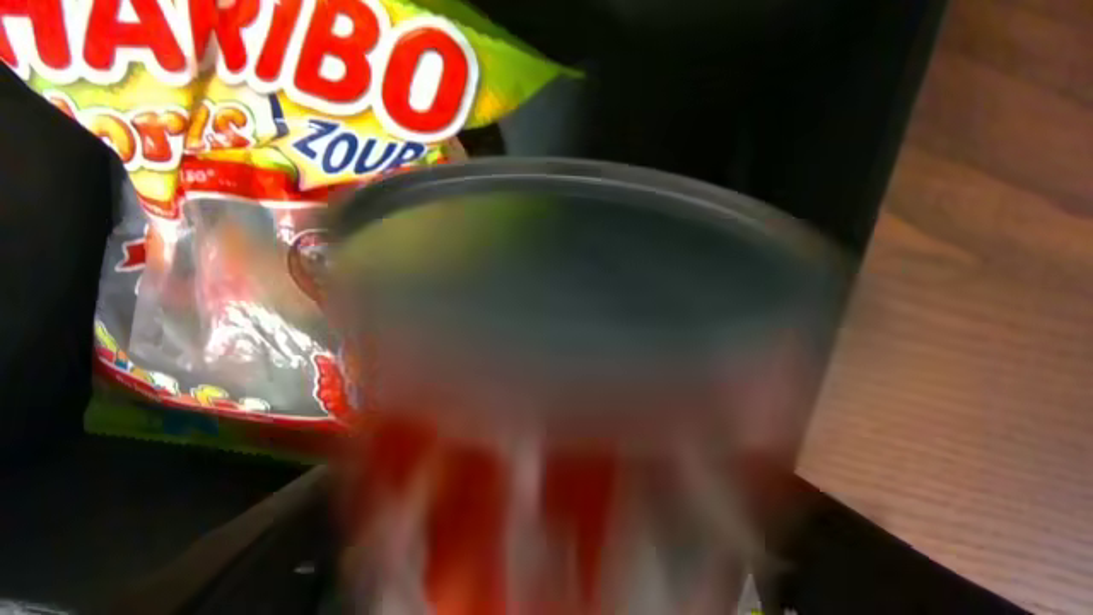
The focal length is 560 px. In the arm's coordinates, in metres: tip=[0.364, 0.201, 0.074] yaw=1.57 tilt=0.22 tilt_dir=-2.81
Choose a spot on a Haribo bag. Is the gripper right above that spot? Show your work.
Haribo bag: at (260, 101)
Spot straight below the gripper: (561, 362)
Offset right in the picture ≈ -0.066 m
Offset up in the picture ≈ 0.072 m
Picture right, in the arm's axes = (cos(yaw), sin(yaw)) = (cos(1.57), sin(1.57)) = (0.001, 1.000)
Picture up, in the arm's axes = (-sin(yaw), cos(yaw)) = (-1.000, 0.001)
Move = offset right * picture right + offset up * picture up = -0.066 * (0.001, 1.000) + 0.072 * (-1.000, 0.001) = (-0.072, -0.066) m
Target = tip + move = (0.364, 0.201) + (-0.072, -0.066) = (0.292, 0.135) m
Length of the move = sqrt((-0.072)^2 + (-0.066)^2) = 0.098 m
Lined up (within 0.02 m)? 0.098 >= 0.02, so no
